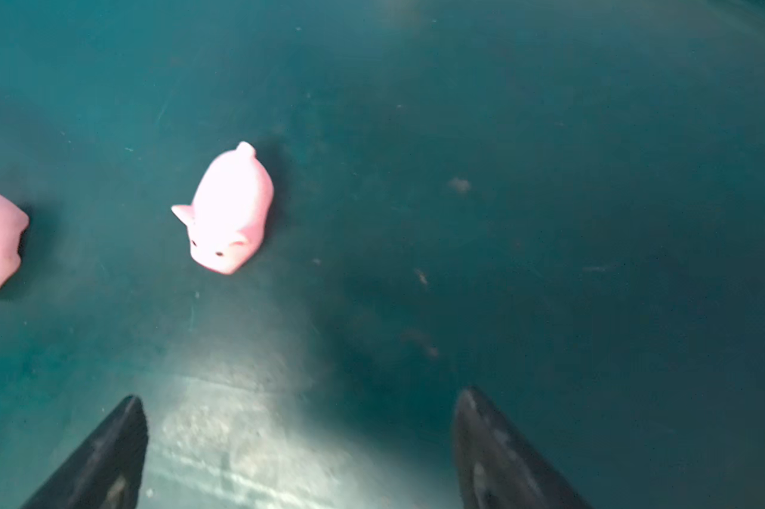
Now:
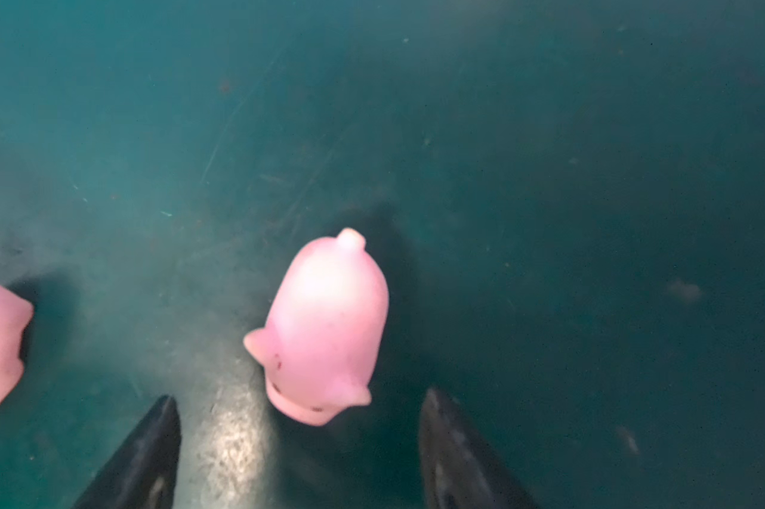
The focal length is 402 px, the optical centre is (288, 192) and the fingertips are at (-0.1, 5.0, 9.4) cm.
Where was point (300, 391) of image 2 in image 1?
[207, 243]
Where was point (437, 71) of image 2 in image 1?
[318, 50]
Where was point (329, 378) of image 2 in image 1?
[225, 231]
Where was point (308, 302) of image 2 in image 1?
[215, 187]
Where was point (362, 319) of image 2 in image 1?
[251, 198]
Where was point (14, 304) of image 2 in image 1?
[15, 210]
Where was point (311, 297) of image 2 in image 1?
[217, 184]
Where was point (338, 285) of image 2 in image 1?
[234, 176]
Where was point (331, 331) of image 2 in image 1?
[229, 204]
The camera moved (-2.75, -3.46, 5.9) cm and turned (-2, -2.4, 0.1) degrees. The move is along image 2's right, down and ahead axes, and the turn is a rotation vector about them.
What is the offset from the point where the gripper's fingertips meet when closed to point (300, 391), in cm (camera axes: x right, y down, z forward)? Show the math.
Same point in image 1: (207, 243)
Lens distortion: small
Without the rotation = (207, 243) rotated by (2, 2.4, -0.1) degrees = (225, 229)
Disparity in y = 229 − 391 = -162 px
Pixels from centre = 229 − 192 = 37 px
Depth = (focal length × move down − pixels from centre × move ahead) ÷ disparity = (402 × (-3.46) − 37 × 5.9) ÷ (-162) = (-1390.92 − 218.3) ÷ (-162) = -1609.22 ÷ (-162) = 9.9 cm
Right of the camera ≈ 0.3 cm
Down from the camera ≈ 4.6 cm
From the fingertips = (right, down, depth) − fingertips = (0.3, 4.6, 9.9) − (-0.1, 5.0, 9.4) = (0.4, -0.4, 0.5) cm
Between the fingers? maybe
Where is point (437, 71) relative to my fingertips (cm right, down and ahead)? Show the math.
Same point in image 1: (318, 50)
Lens distortion: small
Without the rotation = (318, 50) rotated by (2, 2.4, -0.1) degrees = (335, 33)
Disparity in x = 335 − 437 = -102 px
Pixels from centre = 335 − 288 = 47 px
Depth = (focal length × move right − pixels from centre × move ahead) ÷ disparity = (402 × (-2.75) − 47 × 5.9) ÷ (-102) = (-1105.5 − 277.3) ÷ (-102) = -1382.8 ÷ (-102) = 13.6 cm
Right of the camera ≈ 5.0 cm
Down from the camera ≈ -3.8 cm
From the fingertips = (right, down, depth) − fingertips = (5.0, -3.8, 13.6) − (-0.1, 5.0, 9.4) = (5.1, -8.8, 4.2) cm
Between the fingers? no
